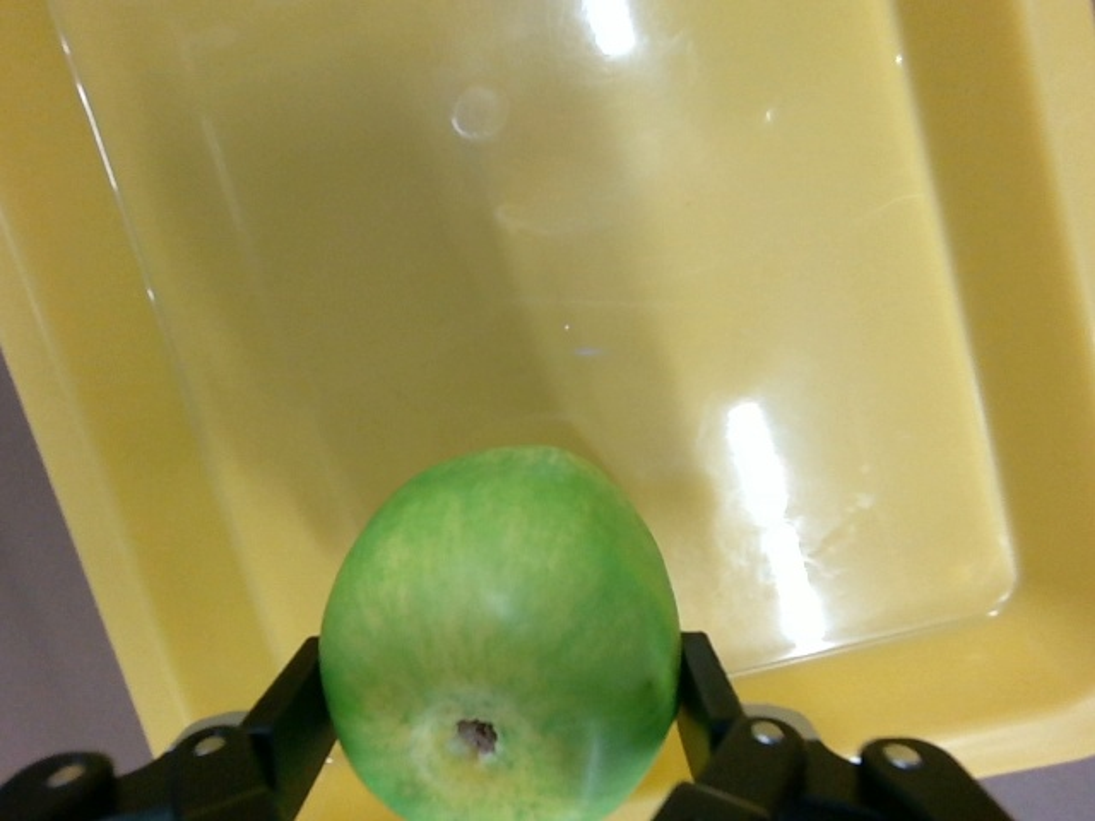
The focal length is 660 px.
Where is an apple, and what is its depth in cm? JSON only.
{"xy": [500, 633], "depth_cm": 11.5}
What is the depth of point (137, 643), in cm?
16.8
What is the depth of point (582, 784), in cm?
11.8
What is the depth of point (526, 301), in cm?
18.0
